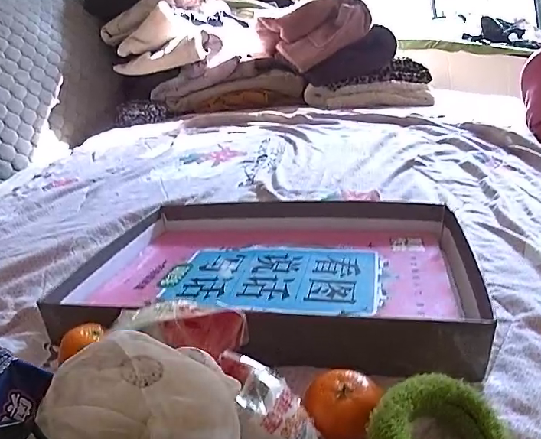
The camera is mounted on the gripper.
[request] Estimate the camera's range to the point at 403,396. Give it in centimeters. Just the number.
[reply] 18.5
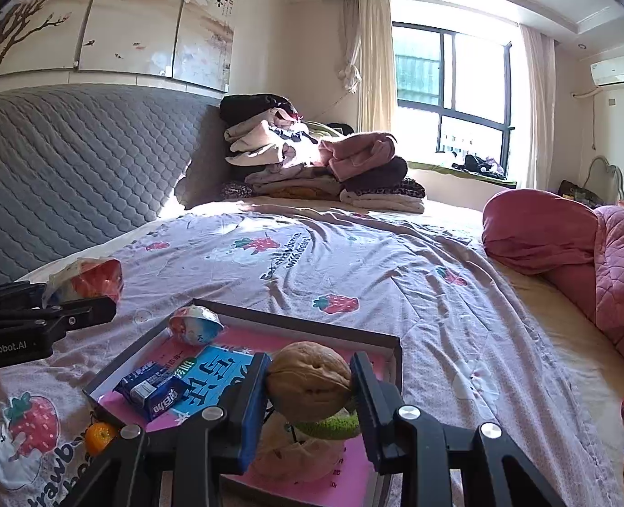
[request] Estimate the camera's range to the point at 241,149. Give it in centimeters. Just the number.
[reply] 130.8
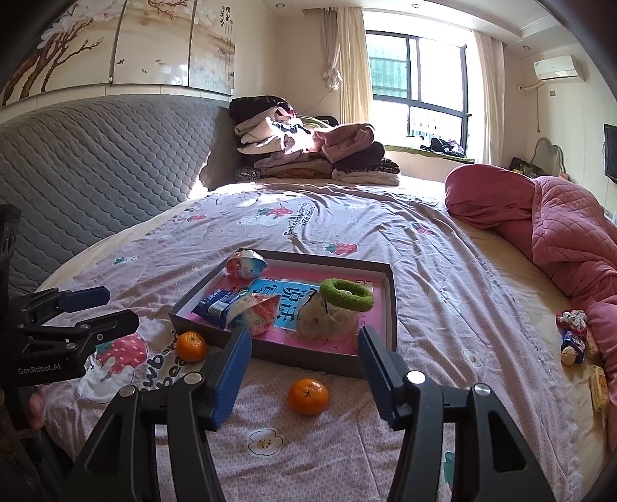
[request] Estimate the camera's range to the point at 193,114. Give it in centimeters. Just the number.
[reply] 97.0
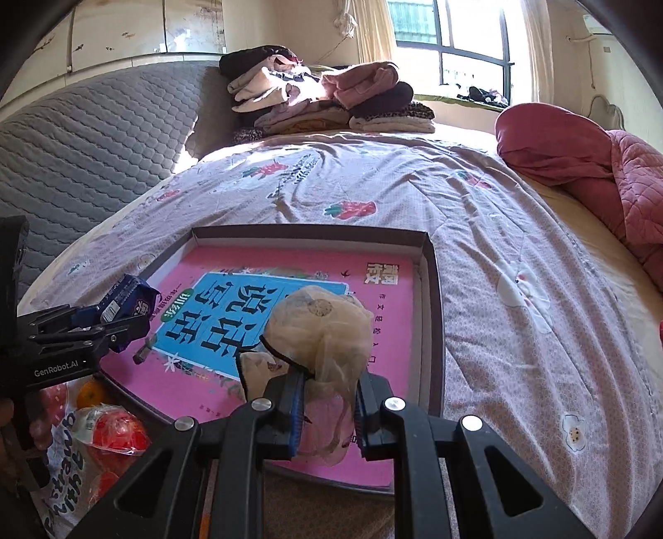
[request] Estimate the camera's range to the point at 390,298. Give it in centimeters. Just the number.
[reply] 21.0
